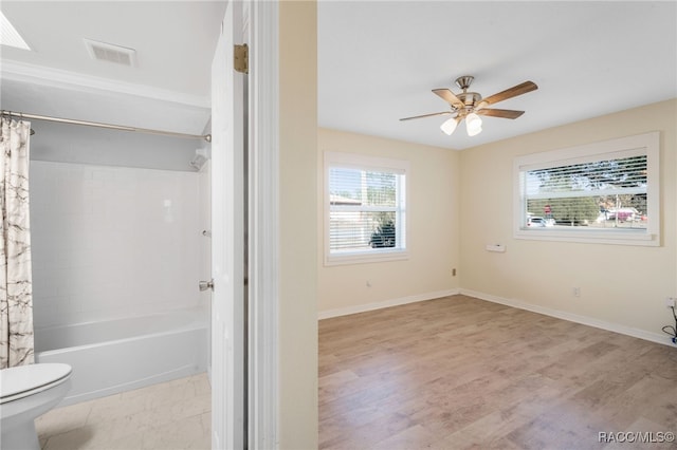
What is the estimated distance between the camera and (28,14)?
1562 mm

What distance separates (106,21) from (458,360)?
3.40 m

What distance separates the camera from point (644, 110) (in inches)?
122

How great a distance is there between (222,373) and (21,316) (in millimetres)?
1813

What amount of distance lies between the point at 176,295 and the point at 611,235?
4755 millimetres

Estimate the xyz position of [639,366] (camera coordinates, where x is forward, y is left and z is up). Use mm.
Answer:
(2549, -2524, -1184)

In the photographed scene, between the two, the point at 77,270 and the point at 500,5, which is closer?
the point at 500,5

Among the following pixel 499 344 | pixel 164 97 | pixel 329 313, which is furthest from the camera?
pixel 329 313

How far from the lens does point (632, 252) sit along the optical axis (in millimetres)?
3215

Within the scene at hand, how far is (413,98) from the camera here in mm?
2873

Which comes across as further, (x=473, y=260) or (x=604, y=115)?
(x=473, y=260)

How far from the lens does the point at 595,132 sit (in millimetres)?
3449

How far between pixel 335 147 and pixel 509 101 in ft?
6.41

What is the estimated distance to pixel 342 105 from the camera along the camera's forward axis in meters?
3.04

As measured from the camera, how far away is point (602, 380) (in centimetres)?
232

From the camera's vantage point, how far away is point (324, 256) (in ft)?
12.6

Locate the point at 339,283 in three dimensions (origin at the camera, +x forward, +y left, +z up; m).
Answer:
(3.96, -0.01, -0.76)

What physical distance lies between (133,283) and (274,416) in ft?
9.12

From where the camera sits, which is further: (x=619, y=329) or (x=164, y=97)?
(x=619, y=329)

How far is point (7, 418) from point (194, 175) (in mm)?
2373

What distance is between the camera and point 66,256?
2771 millimetres

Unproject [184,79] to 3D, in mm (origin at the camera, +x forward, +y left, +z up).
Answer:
(2256, 1142, 1079)

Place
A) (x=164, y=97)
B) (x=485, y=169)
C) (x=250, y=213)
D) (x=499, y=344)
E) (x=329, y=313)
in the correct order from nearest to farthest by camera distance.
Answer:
(x=250, y=213) < (x=164, y=97) < (x=499, y=344) < (x=329, y=313) < (x=485, y=169)
